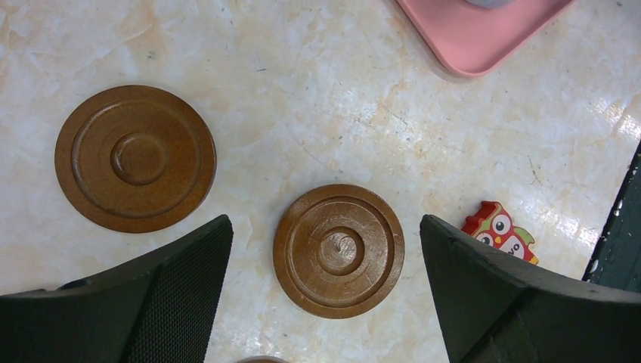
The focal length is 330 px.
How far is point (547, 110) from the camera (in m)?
0.31
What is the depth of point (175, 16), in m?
0.25
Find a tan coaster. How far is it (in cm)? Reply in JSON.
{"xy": [137, 150], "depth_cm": 24.4}
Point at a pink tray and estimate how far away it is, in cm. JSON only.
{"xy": [472, 34], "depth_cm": 29.8}
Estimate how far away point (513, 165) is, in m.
0.30
